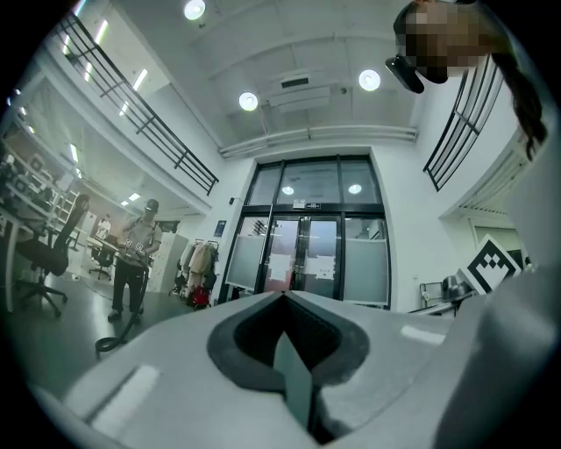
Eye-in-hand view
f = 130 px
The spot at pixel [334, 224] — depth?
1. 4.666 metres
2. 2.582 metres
2. 2.582 metres
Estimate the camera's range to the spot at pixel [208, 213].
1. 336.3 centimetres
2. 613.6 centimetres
1. 336.3 centimetres
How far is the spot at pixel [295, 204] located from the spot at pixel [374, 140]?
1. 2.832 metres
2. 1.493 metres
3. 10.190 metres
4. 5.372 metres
1. 2.832 metres
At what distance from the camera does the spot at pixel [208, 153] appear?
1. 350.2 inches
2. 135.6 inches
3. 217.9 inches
2. 135.6 inches
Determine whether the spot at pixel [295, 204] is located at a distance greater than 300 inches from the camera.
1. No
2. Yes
1. No
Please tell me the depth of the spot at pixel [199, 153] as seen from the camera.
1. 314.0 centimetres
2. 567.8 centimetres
1. 314.0 centimetres
